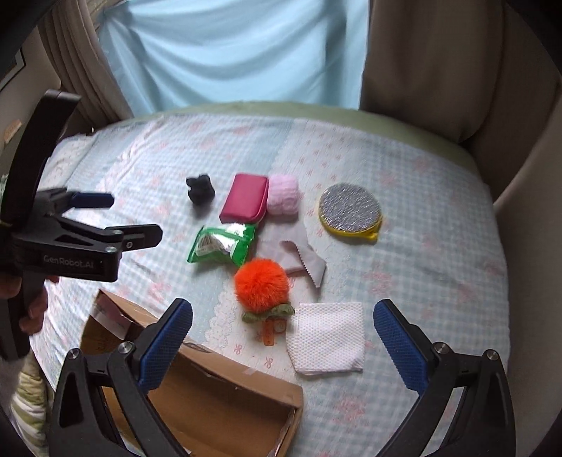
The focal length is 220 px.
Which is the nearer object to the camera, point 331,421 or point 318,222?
point 331,421

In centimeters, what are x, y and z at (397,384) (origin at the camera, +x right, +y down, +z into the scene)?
(15.9, 19.7, 21.3)

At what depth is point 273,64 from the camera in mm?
625

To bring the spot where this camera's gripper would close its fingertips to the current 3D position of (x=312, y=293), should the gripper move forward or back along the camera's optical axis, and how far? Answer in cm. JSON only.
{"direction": "forward", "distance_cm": 16.6}

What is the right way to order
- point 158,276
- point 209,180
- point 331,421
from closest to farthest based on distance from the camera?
point 331,421 < point 158,276 < point 209,180

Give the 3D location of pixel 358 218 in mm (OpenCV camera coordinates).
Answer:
(125, -34, 330)

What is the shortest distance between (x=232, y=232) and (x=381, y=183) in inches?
11.24

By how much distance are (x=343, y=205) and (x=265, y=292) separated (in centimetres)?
19.9

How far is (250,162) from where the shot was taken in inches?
17.04

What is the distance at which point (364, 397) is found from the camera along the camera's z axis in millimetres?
214

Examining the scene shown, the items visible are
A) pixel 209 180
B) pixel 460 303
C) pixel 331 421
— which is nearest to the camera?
pixel 331 421

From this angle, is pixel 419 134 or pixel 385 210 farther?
pixel 419 134

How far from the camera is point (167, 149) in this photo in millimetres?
510

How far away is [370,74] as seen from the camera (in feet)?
1.453

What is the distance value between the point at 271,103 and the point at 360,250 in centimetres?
50.9

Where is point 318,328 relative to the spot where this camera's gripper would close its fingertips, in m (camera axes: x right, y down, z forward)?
(0.050, 0.082, 0.141)

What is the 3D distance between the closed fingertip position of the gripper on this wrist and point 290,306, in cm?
14.9

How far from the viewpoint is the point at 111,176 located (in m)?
0.512

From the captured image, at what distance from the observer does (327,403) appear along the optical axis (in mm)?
218

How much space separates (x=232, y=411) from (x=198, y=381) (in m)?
0.064

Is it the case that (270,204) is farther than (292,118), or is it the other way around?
(292,118)

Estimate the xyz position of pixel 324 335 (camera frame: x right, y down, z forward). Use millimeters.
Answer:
(58, 128, 264)

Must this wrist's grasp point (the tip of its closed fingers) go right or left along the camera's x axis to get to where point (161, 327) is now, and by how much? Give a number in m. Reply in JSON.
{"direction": "left", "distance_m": 0.055}

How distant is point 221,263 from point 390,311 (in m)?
0.280

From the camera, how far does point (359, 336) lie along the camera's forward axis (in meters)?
0.256

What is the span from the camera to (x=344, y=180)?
0.381m

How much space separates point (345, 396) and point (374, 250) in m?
0.218
